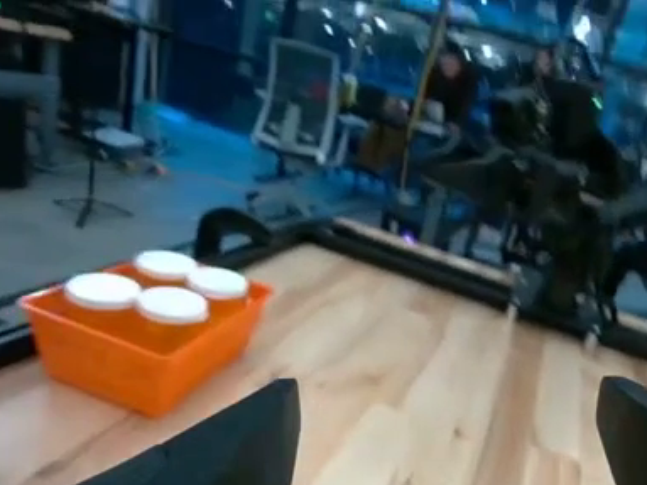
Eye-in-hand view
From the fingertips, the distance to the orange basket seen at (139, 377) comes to 30.4cm.
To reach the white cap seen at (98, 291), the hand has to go left.
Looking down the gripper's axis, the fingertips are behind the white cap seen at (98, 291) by 24.8cm.
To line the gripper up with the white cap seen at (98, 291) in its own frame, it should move 21.5cm left and 5.7cm down.
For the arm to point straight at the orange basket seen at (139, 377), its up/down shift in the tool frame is 10.6cm down.
